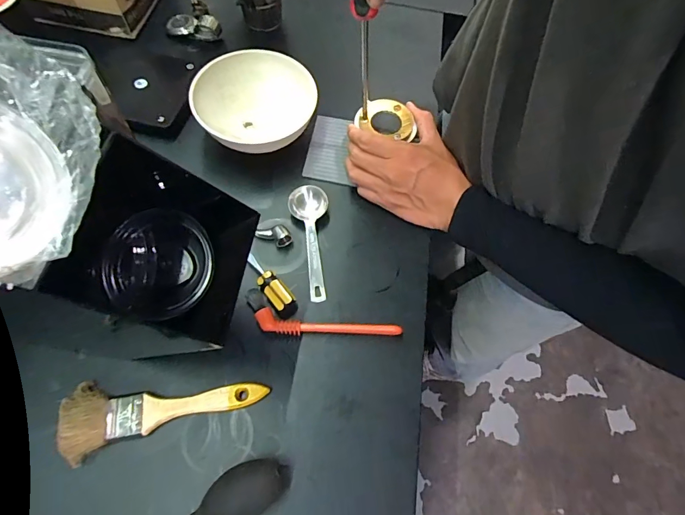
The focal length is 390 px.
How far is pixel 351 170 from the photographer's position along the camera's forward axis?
0.451m

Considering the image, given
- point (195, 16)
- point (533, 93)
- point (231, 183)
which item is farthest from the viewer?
point (195, 16)

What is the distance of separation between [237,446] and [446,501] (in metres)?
1.070

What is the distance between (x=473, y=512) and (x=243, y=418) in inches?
43.93

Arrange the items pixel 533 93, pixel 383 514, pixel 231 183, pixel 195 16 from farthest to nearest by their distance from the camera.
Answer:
pixel 195 16 > pixel 231 183 > pixel 383 514 > pixel 533 93

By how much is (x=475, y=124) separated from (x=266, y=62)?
0.283 m

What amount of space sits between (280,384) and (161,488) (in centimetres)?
13.0

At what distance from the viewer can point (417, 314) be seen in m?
0.416

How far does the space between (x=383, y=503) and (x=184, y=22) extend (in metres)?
0.643

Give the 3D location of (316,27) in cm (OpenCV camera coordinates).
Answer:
(-4.4, -38.9, 66.8)

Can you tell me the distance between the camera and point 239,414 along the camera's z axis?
0.366 m

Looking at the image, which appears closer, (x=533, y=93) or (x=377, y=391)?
(x=533, y=93)

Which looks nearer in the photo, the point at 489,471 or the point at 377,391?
the point at 377,391

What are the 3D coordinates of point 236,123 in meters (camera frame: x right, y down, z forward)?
(-0.132, -0.167, 0.495)

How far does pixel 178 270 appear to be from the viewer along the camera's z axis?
311 millimetres

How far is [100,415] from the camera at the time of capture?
34.4 centimetres

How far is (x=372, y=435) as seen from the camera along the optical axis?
0.363 meters

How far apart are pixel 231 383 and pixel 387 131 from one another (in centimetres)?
35.4

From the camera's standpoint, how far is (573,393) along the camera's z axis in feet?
4.328

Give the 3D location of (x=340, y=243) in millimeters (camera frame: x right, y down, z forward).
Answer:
(-3, -16, 445)

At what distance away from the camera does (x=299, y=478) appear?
13.73 inches

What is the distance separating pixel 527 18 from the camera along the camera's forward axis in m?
0.229

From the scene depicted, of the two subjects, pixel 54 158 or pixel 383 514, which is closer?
pixel 54 158
